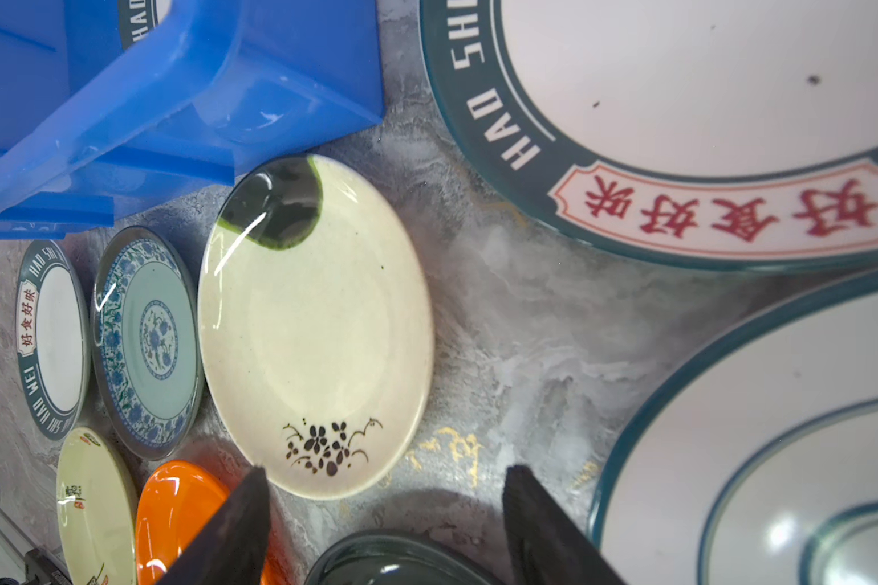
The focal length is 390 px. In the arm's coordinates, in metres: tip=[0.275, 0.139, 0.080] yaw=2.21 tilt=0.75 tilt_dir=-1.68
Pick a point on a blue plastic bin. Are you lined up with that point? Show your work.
Blue plastic bin: pixel (83, 113)
Where the gripper would land if it went straight down: (480, 407)
Offset right in the picture ≈ -0.085 m
Offset up in the picture ≈ 0.095 m
Picture right, in the arm's axes = (cos(yaw), sin(yaw)) = (cos(2.21), sin(2.21)) = (-0.597, 0.803)
Picture up, in the arm's axes = (-sin(yaw), cos(yaw)) = (-0.803, -0.597)
Move = offset right * picture right + offset up * picture up = -0.085 * (-0.597, 0.803) + 0.095 * (-0.803, -0.597) = (-0.026, -0.125) m
New position = tip + move = (0.275, 0.139) + (-0.026, -0.125) = (0.249, 0.014) m
Distance to move = sqrt((-0.026)^2 + (-0.125)^2) = 0.128 m
Lined up (within 0.02 m)? 0.128 >= 0.02, so no
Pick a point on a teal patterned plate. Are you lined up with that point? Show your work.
Teal patterned plate: pixel (148, 364)
Where the gripper would land if it went straight down: (480, 407)
Offset right in the picture ≈ -0.257 m
Offset up in the picture ≈ -0.015 m (measured parallel to the ground, though from here the point appears above the landing spot)
Picture right, in the arm's axes = (cos(yaw), sin(yaw)) = (cos(2.21), sin(2.21)) = (-0.597, 0.803)
Picture up, in the arm's axes = (-sin(yaw), cos(yaw)) = (-0.803, -0.597)
Move = offset right * picture right + offset up * picture up = -0.257 * (-0.597, 0.803) + (-0.015) * (-0.803, -0.597) = (0.165, -0.197) m
New position = tip + move = (0.275, 0.139) + (0.165, -0.197) = (0.440, -0.058) m
Distance to move = sqrt(0.165^2 + (-0.197)^2) = 0.257 m
Lined up (within 0.02 m)? 0.257 >= 0.02, so no
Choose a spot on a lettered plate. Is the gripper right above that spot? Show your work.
Lettered plate: pixel (680, 89)
Where the gripper would land if it went straight down: (480, 407)
Offset right in the picture ≈ 0.063 m
Offset up in the picture ≈ 0.100 m
Picture right, in the arm's axes = (cos(yaw), sin(yaw)) = (cos(2.21), sin(2.21)) = (-0.597, 0.803)
Picture up, in the arm's axes = (-sin(yaw), cos(yaw)) = (-0.803, -0.597)
Move = offset right * picture right + offset up * picture up = 0.063 * (-0.597, 0.803) + 0.100 * (-0.803, -0.597) = (-0.118, -0.009) m
New position = tip + move = (0.275, 0.139) + (-0.118, -0.009) = (0.157, 0.130) m
Distance to move = sqrt((-0.118)^2 + (-0.009)^2) = 0.118 m
Lined up (within 0.02 m)? 0.118 >= 0.02, so no
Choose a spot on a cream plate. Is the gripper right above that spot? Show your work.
Cream plate: pixel (315, 307)
Where the gripper would land if it went straight down: (480, 407)
Offset right in the picture ≈ -0.089 m
Offset up in the picture ≈ 0.033 m
Picture right, in the arm's axes = (cos(yaw), sin(yaw)) = (cos(2.21), sin(2.21)) = (-0.597, 0.803)
Picture up, in the arm's axes = (-sin(yaw), cos(yaw)) = (-0.803, -0.597)
Move = offset right * picture right + offset up * picture up = -0.089 * (-0.597, 0.803) + 0.033 * (-0.803, -0.597) = (0.027, -0.091) m
New position = tip + move = (0.275, 0.139) + (0.027, -0.091) = (0.302, 0.048) m
Distance to move = sqrt(0.027^2 + (-0.091)^2) = 0.095 m
Lined up (within 0.02 m)? 0.095 >= 0.02, so no
